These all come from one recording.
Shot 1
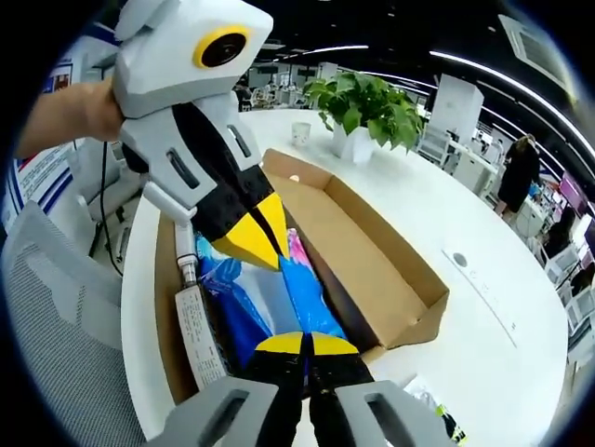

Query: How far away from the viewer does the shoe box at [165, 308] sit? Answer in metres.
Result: 0.138 meters.
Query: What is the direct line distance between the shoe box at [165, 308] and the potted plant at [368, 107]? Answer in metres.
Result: 0.589 meters.
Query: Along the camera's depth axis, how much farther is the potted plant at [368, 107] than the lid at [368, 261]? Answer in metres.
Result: 0.180 meters.
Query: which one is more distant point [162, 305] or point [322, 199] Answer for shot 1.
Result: Point [322, 199].
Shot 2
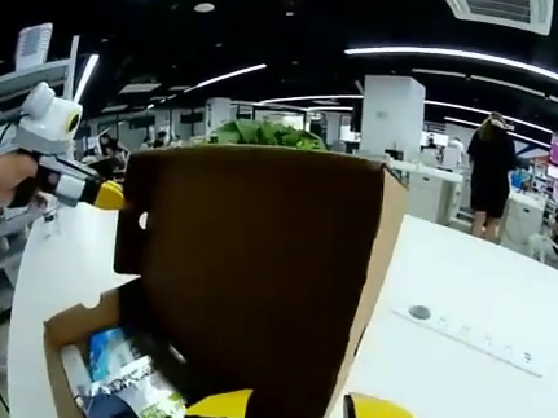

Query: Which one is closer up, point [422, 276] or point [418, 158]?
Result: Point [422, 276].
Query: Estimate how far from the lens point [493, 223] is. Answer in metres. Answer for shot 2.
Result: 2.089 meters.
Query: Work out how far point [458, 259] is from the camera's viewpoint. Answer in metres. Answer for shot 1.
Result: 0.324 meters.
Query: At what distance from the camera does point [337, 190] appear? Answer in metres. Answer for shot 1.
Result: 0.360 meters.
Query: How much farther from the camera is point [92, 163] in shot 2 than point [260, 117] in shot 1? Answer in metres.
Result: 1.141 meters.
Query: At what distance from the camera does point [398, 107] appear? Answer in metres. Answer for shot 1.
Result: 0.392 meters.
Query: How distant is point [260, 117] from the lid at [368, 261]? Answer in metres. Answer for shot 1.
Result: 1.210 meters.
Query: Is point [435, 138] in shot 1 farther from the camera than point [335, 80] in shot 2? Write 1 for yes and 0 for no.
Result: 0
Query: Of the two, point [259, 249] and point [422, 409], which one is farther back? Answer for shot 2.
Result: Point [422, 409].
